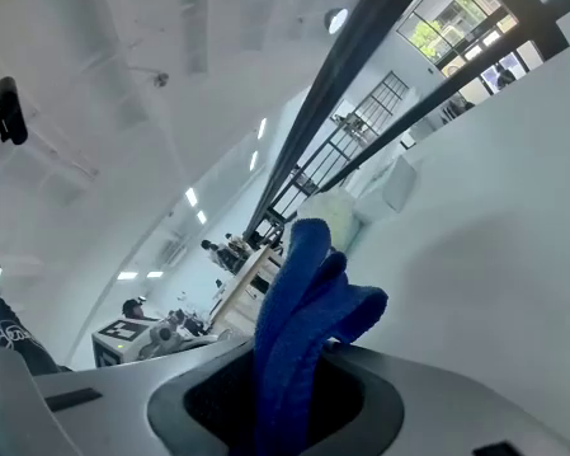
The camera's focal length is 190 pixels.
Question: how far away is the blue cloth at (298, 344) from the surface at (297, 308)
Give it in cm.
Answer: 2 centimetres.

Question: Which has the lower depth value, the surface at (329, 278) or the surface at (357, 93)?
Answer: The surface at (329, 278).

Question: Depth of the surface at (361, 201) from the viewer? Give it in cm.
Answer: 27 centimetres.

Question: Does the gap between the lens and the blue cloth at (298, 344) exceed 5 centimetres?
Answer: Yes.

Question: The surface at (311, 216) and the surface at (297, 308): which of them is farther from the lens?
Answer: The surface at (311, 216).

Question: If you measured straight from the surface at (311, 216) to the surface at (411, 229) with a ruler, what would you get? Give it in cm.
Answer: 14 centimetres.

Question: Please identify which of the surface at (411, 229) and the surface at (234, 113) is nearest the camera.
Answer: The surface at (411, 229).

